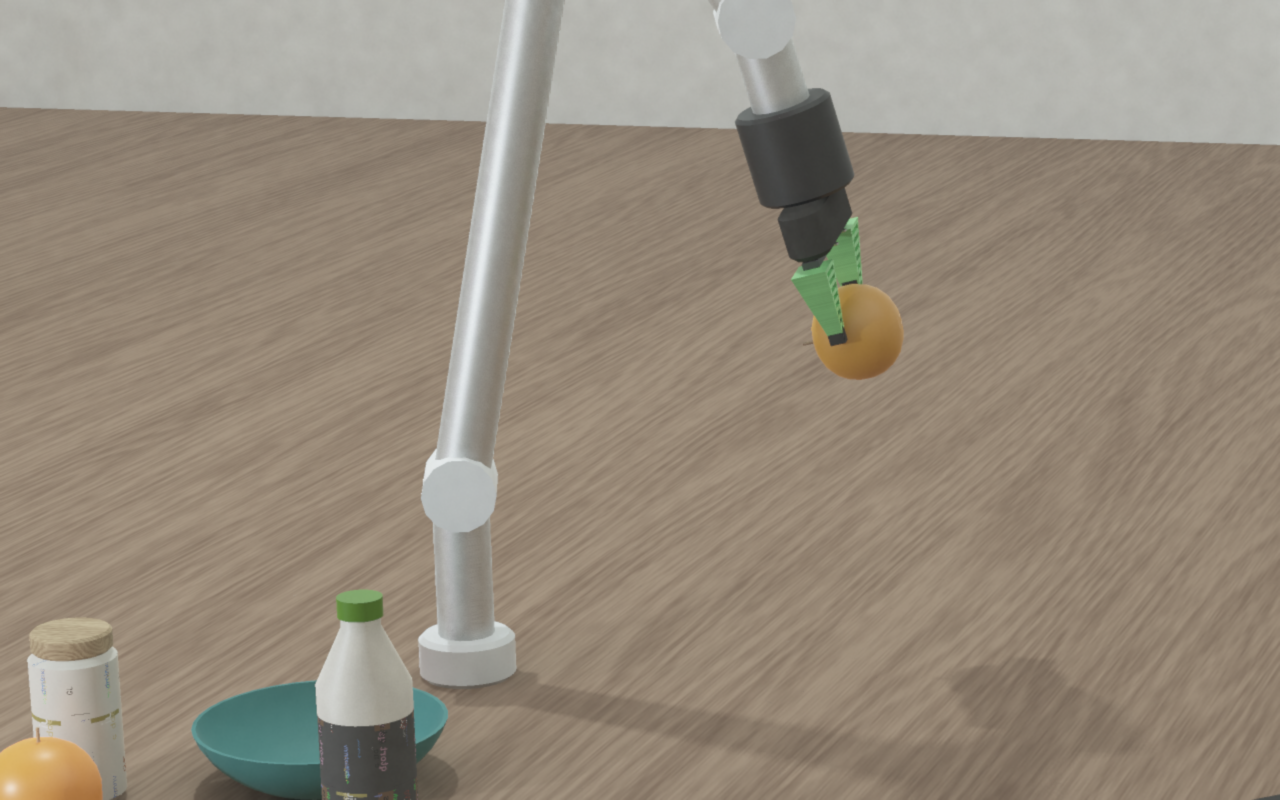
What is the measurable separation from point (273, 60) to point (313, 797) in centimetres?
345.3

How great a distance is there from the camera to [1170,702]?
235.8 cm

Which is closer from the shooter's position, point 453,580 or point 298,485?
point 453,580

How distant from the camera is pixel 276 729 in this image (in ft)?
7.56

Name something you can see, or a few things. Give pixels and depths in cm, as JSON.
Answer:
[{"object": "bottle", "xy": [365, 709], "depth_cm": 201.4}]

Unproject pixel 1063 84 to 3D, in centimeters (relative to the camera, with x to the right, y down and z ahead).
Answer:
(66.9, -49.9, 498.7)

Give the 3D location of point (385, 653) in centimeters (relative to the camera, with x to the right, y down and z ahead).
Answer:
(-16.3, 16.3, 202.5)

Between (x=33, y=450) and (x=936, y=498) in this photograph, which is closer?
(x=936, y=498)

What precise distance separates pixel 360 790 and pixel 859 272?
2.125ft

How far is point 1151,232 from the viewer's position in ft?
13.79

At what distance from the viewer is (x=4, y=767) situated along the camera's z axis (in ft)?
6.92

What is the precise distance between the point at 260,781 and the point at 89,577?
642 millimetres

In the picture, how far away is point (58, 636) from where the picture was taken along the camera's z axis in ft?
7.17

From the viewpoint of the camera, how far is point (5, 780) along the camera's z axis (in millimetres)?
2102

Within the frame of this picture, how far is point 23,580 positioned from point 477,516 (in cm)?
55.2

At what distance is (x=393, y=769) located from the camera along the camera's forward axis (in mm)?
2029

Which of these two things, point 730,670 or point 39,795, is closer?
point 39,795

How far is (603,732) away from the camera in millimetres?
2332
